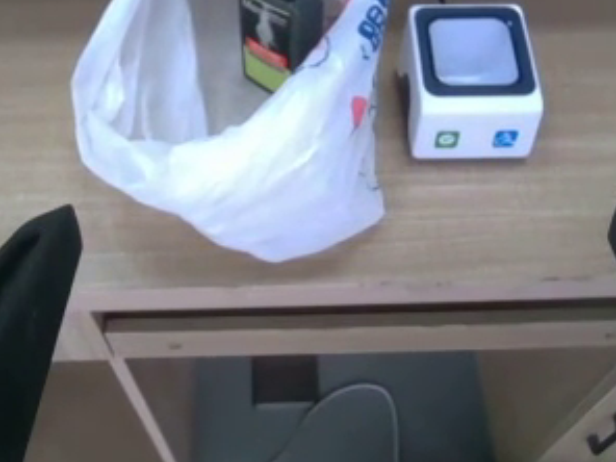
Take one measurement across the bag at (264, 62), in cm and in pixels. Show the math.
Real size ≈ 22.2 cm
Edge pixels: (81, 54), (374, 67)
Size in pixels = √((374 - 81)² + (67 - 54)²) = 293 px
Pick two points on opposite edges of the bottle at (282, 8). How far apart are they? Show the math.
Real size ≈ 6.3 cm
Edge pixels: (240, 8), (321, 8)
Size in pixels = 321 - 240 = 81 px
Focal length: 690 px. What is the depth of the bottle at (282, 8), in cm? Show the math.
Distance from the camera = focal length × real size / size in pixels = 690 × 6.3 / 81 = 53.7 cm
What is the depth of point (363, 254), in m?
0.495
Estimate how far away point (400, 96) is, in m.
0.583
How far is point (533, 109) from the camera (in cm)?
50.6
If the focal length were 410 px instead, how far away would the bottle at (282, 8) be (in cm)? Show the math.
Distance from the camera = focal length × real size / size in pixels = 410 × 6.3 / 81 = 31.9 cm
